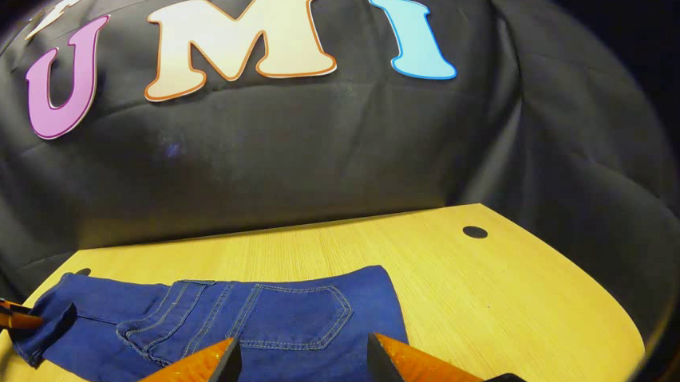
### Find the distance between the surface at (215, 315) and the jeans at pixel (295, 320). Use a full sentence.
The direct distance between the surface at (215, 315) and the jeans at pixel (295, 320) works out to 9.6cm.

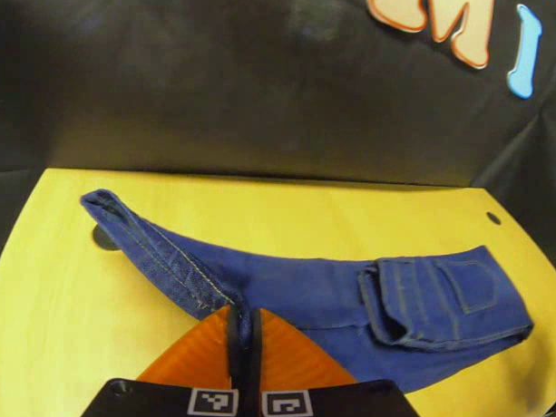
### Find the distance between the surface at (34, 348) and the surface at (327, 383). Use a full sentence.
The direct distance between the surface at (34, 348) and the surface at (327, 383) works out to 27.8cm.

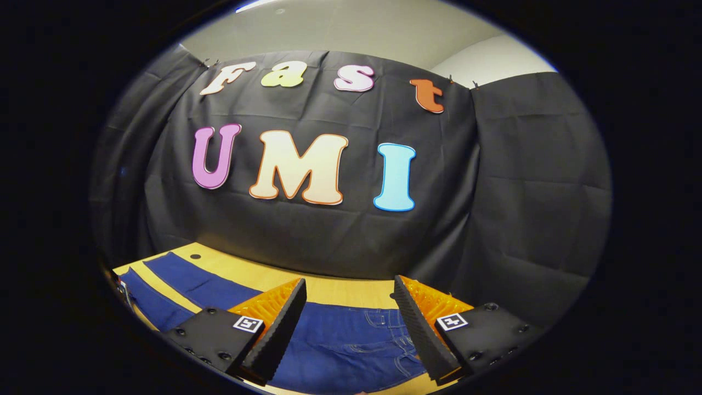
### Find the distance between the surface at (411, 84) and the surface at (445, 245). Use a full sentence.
The direct distance between the surface at (411, 84) and the surface at (445, 245) works out to 89.1cm.

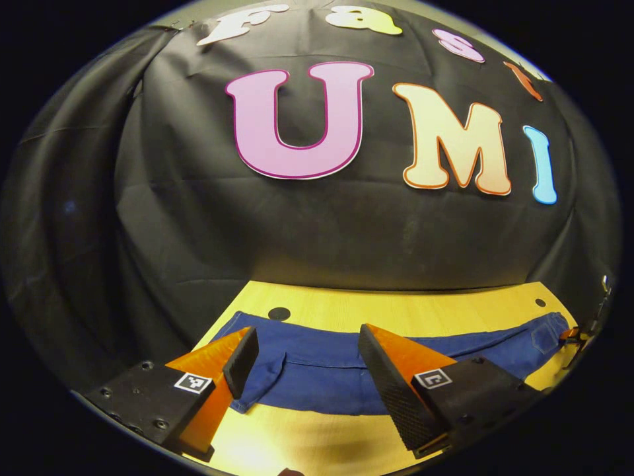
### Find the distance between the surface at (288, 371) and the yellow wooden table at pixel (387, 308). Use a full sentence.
The direct distance between the surface at (288, 371) and the yellow wooden table at pixel (387, 308) works out to 29.4cm.

